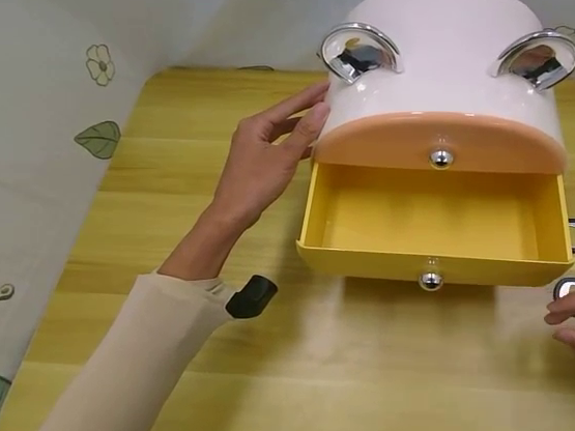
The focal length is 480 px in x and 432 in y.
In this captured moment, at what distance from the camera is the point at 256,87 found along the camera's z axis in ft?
2.290

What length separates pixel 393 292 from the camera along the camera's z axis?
0.541 meters

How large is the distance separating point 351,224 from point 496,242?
0.463 feet

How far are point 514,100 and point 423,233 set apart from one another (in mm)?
164

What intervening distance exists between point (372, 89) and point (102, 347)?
29.1 cm

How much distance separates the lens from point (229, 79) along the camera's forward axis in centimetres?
71.6

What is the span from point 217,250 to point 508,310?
1.056 feet

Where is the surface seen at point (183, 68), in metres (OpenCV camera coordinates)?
(-0.152, -0.241, 0.738)

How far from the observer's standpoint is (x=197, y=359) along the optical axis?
546mm

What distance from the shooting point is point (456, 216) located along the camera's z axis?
454 mm

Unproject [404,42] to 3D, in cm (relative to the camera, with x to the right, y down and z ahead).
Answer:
(9.7, -16.3, 38.7)

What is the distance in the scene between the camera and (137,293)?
15.79 inches

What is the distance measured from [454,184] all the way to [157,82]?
478 mm

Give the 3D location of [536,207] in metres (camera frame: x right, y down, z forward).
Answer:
(0.242, -0.007, 0.439)

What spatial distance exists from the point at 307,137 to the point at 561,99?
1.303 ft

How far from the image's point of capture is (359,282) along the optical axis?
556mm

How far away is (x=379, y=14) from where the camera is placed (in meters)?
0.413

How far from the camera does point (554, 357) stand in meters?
0.474
